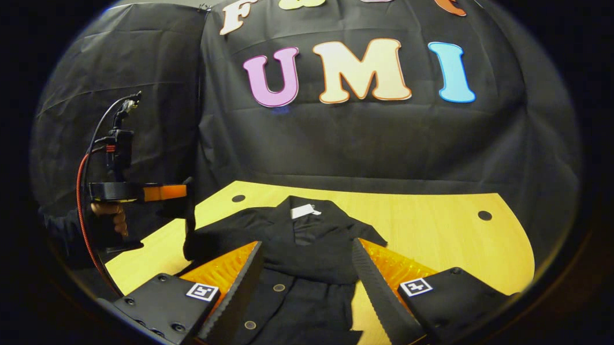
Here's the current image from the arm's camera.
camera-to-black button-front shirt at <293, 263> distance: 324 millimetres.
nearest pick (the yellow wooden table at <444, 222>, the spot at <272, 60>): The yellow wooden table at <444, 222>.
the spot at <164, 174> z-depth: 767 millimetres.
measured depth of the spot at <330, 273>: 288 millimetres.
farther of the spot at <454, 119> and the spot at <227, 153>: The spot at <227, 153>.
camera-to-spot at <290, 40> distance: 651 millimetres.
